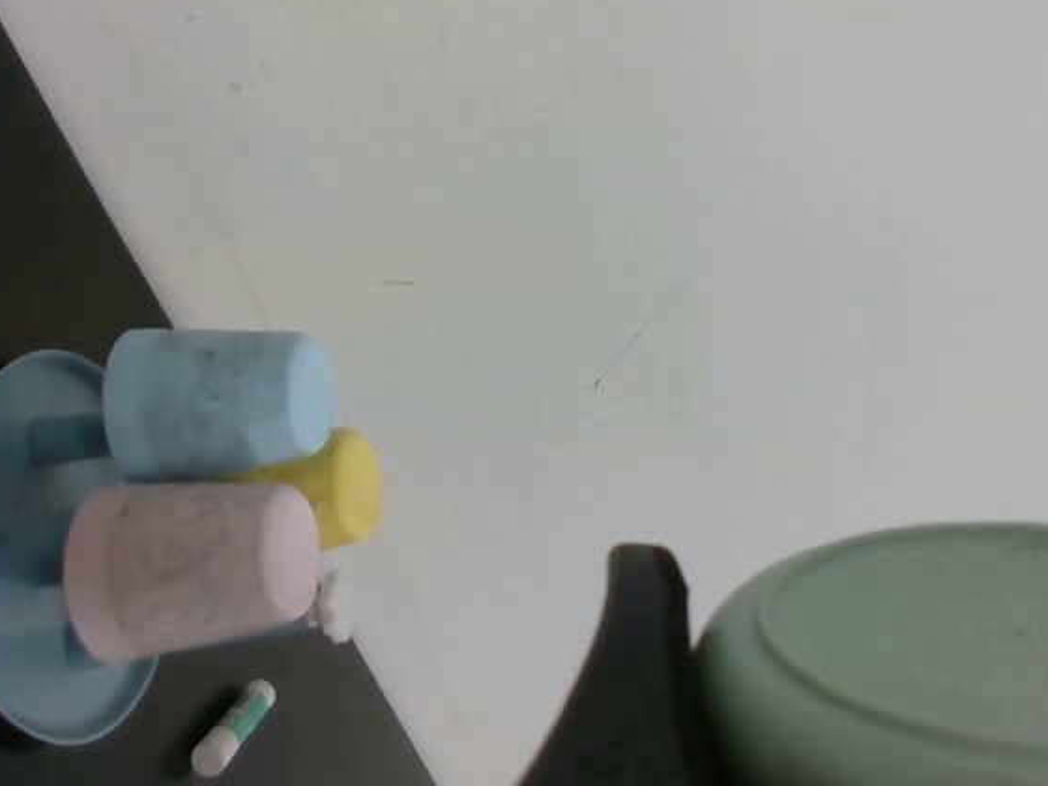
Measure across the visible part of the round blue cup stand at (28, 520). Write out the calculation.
Actual span ≈ 19.7 cm
Edges: (1, 371), (70, 743)
Apparent span = √((70 - 1)² + (743 - 371)²) = 378 px
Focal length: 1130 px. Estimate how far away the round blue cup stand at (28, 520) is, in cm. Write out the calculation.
Depth = focal length × actual span / apparent span = 1130 × 19.7 / 378 = 58.9 cm
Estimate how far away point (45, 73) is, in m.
0.695
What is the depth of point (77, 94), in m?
0.709
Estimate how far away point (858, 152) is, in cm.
68.8
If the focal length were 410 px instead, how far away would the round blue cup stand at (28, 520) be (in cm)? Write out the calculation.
Depth = focal length × actual span / apparent span = 410 × 19.7 / 378 = 21.4 cm
